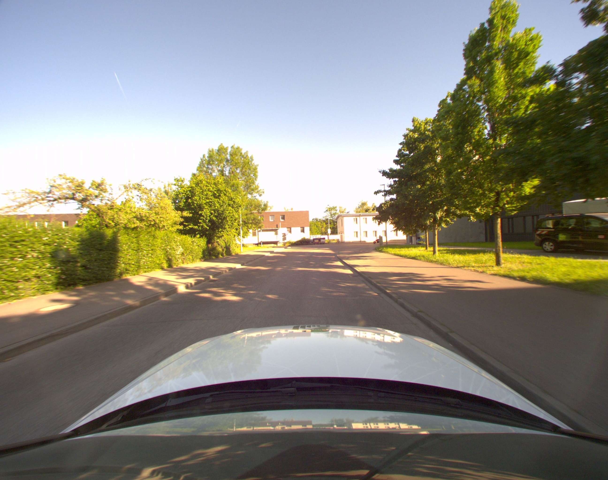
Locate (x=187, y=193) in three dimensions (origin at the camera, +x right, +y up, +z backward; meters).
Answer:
(-9.59, 3.55, -18.00)

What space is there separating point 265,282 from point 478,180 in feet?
27.5

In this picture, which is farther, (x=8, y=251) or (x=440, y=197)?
(x=440, y=197)

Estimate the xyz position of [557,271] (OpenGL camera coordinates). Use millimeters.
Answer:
(6908, -907, -6311)

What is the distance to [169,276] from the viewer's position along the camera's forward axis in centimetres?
993

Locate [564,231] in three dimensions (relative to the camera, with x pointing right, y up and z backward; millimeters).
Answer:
(11970, 312, -10640)

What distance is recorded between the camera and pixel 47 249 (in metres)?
6.90

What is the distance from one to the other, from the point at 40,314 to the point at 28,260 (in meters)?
2.79

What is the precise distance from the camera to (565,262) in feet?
24.6

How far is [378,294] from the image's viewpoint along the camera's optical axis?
6197mm

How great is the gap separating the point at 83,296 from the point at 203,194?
12.5 m

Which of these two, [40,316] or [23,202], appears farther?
[23,202]

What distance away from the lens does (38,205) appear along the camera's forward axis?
733 centimetres

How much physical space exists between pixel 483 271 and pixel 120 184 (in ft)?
50.2

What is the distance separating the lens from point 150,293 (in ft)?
22.1

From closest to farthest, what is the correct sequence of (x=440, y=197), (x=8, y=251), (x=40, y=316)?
1. (x=40, y=316)
2. (x=8, y=251)
3. (x=440, y=197)

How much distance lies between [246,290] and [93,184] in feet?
22.9

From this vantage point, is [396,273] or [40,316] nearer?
[40,316]

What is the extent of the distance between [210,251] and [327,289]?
1515 cm

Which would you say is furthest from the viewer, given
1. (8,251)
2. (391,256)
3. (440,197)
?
(391,256)

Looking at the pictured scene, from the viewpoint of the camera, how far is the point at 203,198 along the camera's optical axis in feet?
57.6

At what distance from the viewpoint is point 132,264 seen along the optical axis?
403 inches

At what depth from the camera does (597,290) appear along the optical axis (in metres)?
4.82
